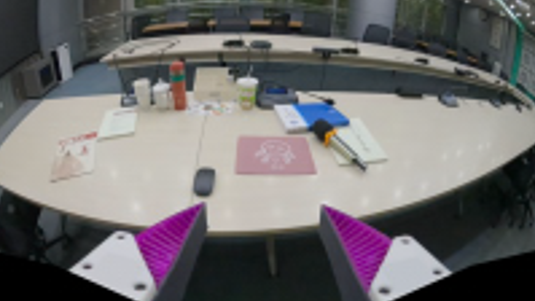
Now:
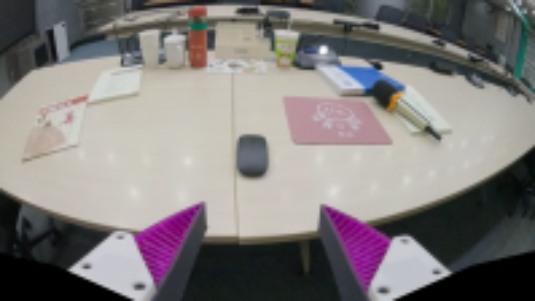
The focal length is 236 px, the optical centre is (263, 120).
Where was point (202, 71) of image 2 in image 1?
[183, 113]
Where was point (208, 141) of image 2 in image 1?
[179, 171]
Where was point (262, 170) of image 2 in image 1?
[208, 192]
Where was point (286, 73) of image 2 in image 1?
[247, 114]
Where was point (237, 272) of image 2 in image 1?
[217, 272]
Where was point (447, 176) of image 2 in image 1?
[361, 201]
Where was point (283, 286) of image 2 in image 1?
[254, 285]
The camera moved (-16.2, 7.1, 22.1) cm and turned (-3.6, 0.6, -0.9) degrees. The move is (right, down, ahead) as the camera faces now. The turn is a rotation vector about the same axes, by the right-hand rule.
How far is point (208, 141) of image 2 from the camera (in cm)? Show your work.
Same point in image 1: (179, 171)
Lens distortion: too large to triangulate
Depth ≈ 48.7 cm
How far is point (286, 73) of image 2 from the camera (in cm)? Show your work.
Same point in image 1: (247, 114)
Lens distortion: small
With the camera's turn undone = (247, 114) rotated by (3.6, -0.6, 0.9) degrees = (245, 99)
Parallax in x = 245 - 286 = -41 px
Pixels from centre = 245 - 263 = -18 px
Depth = (focal length * move right - pixels from centre * move ahead) / parallax = (236 * (-16.2) - (-18) * 22.1) / (-41) = (-3823.2 - (-397.8)) / (-41) = -3425.4 / (-41) = 83.5 cm
